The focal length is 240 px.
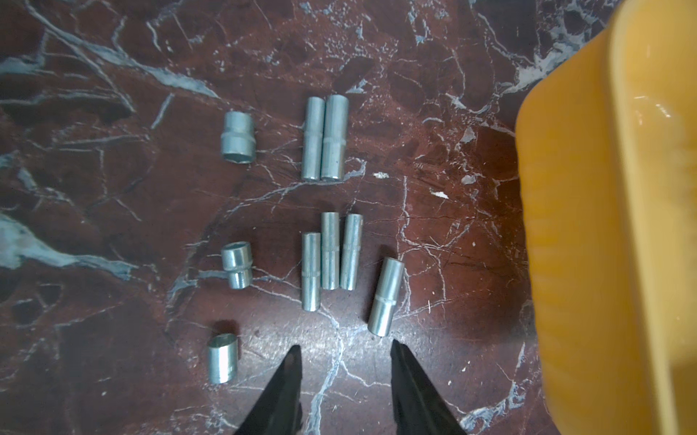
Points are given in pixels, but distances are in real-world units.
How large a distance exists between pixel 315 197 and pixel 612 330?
15.7 centimetres

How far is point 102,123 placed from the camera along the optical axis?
13.0cm

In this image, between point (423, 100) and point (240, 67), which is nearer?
point (240, 67)

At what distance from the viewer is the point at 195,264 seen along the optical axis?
143 millimetres

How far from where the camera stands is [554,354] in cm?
13.8

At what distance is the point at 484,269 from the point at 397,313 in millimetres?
81

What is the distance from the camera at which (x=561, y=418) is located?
13.8 cm

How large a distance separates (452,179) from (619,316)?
113 mm

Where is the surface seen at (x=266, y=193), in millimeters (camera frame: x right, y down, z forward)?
(-51, -13, 152)

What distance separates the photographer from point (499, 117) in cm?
19.7

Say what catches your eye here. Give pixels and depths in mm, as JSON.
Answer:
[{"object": "marble tabletop", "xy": [113, 189], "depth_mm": 132}]

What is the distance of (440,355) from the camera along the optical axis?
0.188 meters

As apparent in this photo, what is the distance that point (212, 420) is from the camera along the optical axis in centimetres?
14.7

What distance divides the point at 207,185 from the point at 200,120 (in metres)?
0.035

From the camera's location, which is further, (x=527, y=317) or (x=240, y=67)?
(x=527, y=317)

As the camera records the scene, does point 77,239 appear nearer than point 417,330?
Yes

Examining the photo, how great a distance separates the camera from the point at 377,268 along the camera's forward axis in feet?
0.567

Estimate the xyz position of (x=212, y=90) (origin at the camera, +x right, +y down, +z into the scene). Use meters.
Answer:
(-0.079, -0.069, 0.143)
